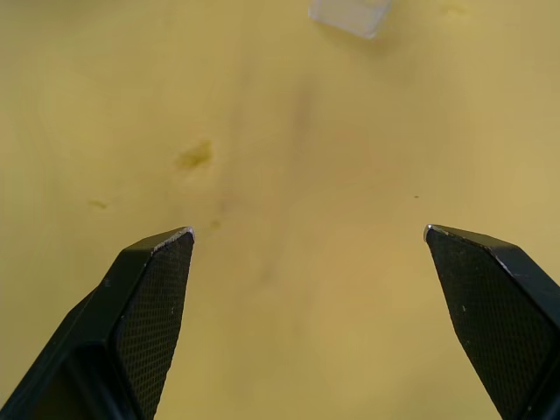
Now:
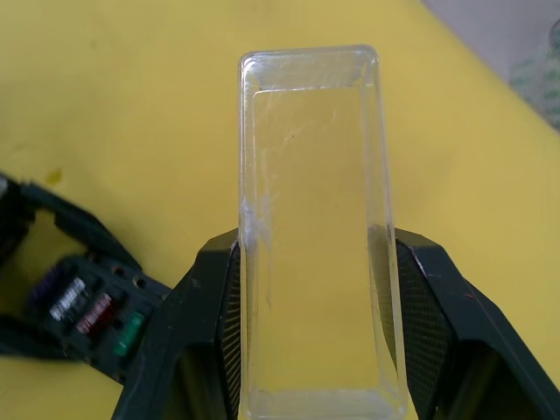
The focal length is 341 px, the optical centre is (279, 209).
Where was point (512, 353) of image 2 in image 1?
on the gripper
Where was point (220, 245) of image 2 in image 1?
on the gripper
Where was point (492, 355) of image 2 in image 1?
on the gripper
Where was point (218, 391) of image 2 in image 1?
on the gripper
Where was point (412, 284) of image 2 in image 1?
on the gripper
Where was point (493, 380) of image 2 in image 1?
on the gripper
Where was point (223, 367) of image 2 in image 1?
on the gripper
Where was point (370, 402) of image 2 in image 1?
out of view
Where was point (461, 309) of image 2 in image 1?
on the gripper
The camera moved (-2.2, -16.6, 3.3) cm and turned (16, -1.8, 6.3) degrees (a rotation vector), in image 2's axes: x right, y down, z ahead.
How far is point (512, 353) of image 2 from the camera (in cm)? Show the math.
Match in image 1: it moves with the camera, so can't triangulate
Estimated depth ≈ 5.6 cm
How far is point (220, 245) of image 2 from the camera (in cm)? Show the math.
Match in image 1: it moves with the camera, so can't triangulate
Estimated depth ≈ 8.0 cm
